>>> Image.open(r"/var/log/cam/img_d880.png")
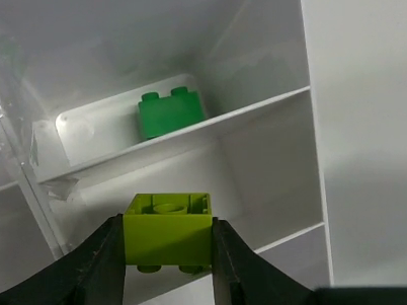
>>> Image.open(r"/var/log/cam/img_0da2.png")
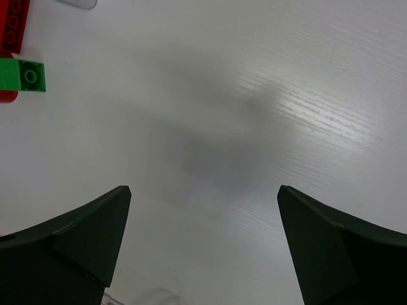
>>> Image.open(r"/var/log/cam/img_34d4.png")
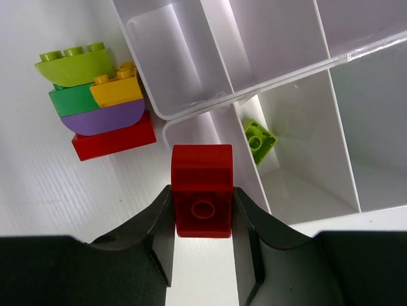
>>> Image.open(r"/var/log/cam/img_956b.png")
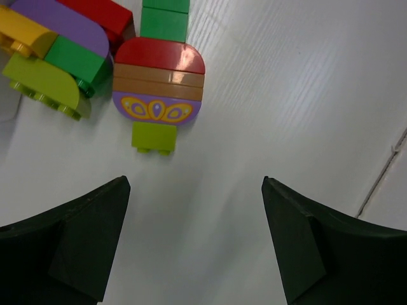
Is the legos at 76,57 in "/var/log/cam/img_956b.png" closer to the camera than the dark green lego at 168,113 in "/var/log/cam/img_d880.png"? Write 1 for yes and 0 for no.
1

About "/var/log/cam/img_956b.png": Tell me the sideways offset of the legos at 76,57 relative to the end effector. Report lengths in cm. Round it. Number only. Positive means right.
-8

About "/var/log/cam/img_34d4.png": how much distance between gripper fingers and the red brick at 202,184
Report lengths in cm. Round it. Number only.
2

